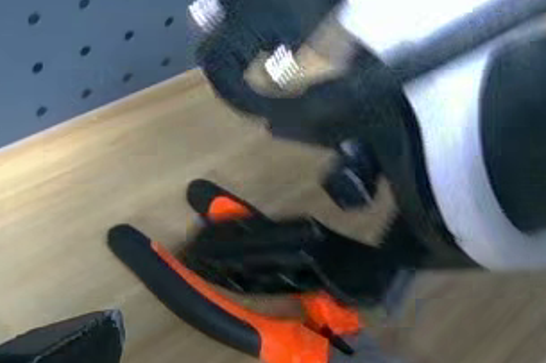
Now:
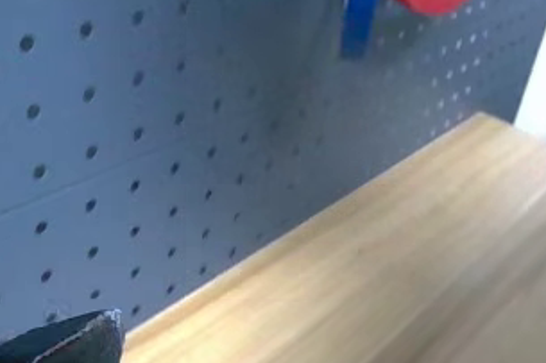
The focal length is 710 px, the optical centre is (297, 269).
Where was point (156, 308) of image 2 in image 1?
[149, 79]
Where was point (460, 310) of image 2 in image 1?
hidden
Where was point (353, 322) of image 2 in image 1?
hidden
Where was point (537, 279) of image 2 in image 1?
hidden
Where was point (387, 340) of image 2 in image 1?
hidden
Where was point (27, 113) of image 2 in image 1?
out of view
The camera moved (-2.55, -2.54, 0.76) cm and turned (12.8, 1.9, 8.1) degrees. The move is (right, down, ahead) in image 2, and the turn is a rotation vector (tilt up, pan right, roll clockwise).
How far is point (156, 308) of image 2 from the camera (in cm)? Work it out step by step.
Same point in image 1: (149, 79)
Lens distortion: small
Without the rotation = (149, 79) rotated by (-12.8, -1.9, -8.1) degrees = (115, 264)
Disparity in y = 264 - 308 = -44 px
Pixels from centre = 264 - 269 = -5 px
Depth = (focal length · move down - pixels from centre · move ahead) / disparity = (710 · (-2.54) - (-5) · 0.76) / (-44) = (-1803.4 - (-3.8)) / (-44) = -1799.6 / (-44) = 40.9 cm
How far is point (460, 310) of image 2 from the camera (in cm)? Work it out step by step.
Same point in image 1: hidden, so can't triangulate
Depth by eye ≈ 41.4 cm
